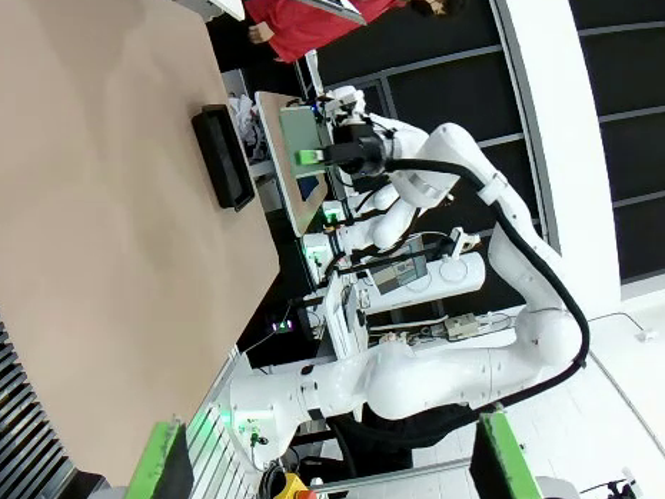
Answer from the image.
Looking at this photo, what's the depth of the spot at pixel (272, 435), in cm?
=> Approx. 101.1 cm.
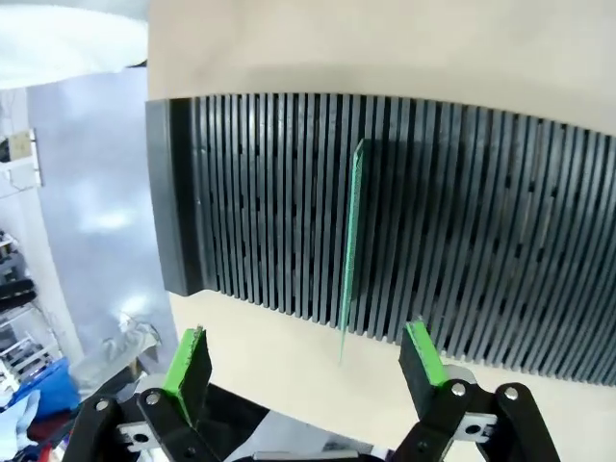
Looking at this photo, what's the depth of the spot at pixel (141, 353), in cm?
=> Approx. 202.8 cm.
